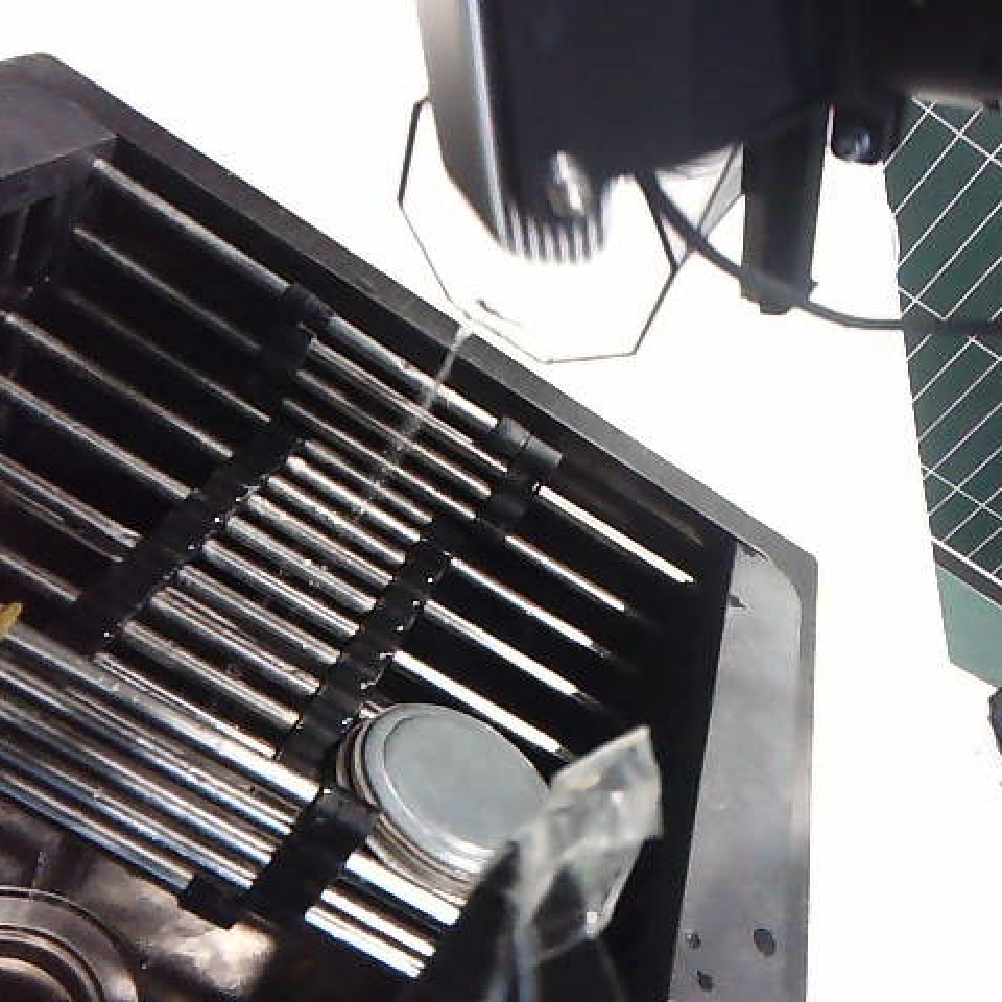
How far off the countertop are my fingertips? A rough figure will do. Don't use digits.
Fourteen centimetres.
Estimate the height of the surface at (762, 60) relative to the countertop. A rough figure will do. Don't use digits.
Nineteen centimetres.
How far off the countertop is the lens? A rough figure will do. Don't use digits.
Twenty-two centimetres.
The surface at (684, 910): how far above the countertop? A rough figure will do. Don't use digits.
Zero centimetres.
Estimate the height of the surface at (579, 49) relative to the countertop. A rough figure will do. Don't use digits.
Eighteen centimetres.
